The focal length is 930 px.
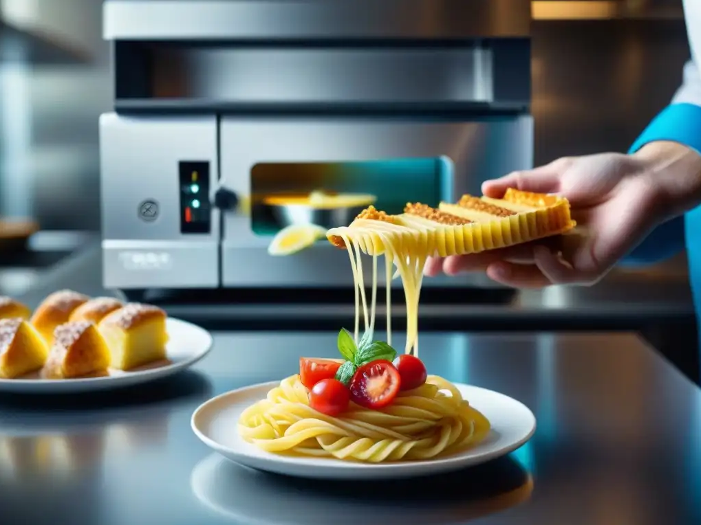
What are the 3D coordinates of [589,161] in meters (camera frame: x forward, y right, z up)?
(1.42, 0.37, 0.16)

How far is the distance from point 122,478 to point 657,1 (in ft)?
6.17

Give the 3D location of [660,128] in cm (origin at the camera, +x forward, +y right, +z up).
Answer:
(161, 54, 23)

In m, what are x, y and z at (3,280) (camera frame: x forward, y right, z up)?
(2.31, -0.86, -0.04)

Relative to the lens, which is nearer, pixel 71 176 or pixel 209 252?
pixel 209 252

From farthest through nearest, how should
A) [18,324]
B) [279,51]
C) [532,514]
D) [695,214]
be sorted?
1. [279,51]
2. [695,214]
3. [18,324]
4. [532,514]

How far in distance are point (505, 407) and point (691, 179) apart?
620 mm

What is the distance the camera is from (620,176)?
4.63 feet

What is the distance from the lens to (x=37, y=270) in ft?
7.74

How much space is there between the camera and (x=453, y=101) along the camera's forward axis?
6.26 feet

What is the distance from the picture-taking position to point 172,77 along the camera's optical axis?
2.12m

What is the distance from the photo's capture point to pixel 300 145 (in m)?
1.94

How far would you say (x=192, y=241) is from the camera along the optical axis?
1973 millimetres

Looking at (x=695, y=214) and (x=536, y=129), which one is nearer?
(x=695, y=214)

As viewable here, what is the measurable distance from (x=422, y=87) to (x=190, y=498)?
1.51 metres

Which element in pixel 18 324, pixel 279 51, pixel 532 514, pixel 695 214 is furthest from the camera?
pixel 279 51

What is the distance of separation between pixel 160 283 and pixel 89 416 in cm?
92

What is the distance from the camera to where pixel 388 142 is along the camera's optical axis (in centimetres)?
193

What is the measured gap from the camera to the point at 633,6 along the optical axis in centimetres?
225

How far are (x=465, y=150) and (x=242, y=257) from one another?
517 millimetres

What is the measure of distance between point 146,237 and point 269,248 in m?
0.26

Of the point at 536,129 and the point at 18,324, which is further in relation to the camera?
the point at 536,129

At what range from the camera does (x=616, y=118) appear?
2.28 meters
